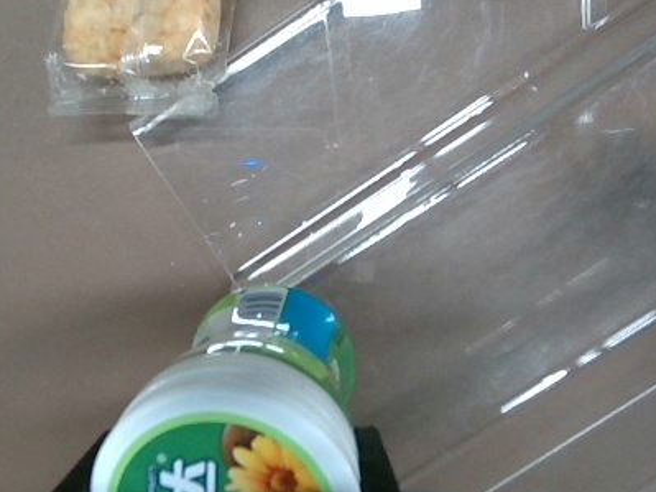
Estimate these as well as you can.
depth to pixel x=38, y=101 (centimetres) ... 27.4
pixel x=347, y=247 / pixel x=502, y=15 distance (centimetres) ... 12.3
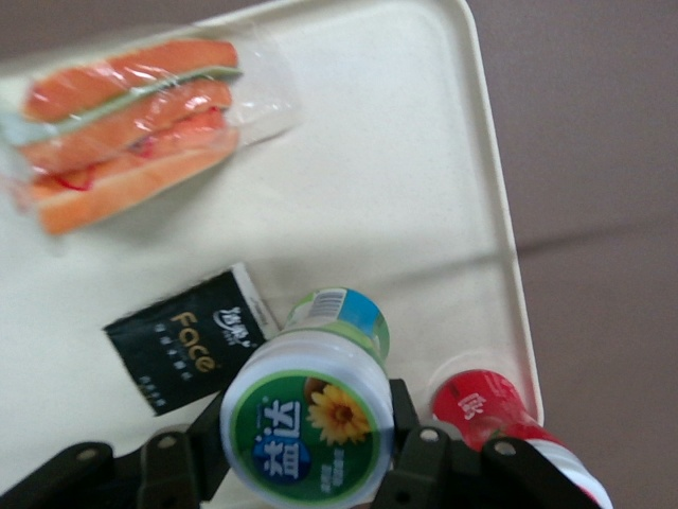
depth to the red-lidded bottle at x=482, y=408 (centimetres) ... 20.2
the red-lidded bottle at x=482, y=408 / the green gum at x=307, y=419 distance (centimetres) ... 11.6
